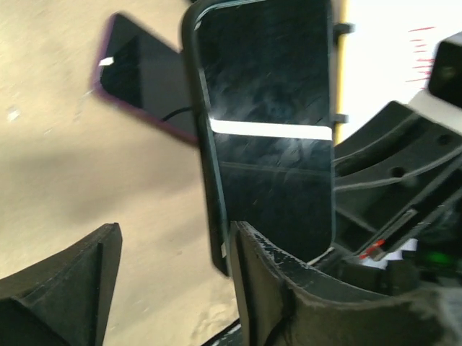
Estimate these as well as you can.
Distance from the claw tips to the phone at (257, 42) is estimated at 0.091 m.
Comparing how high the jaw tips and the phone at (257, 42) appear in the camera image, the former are lower.
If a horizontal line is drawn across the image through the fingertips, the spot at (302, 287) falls below it.
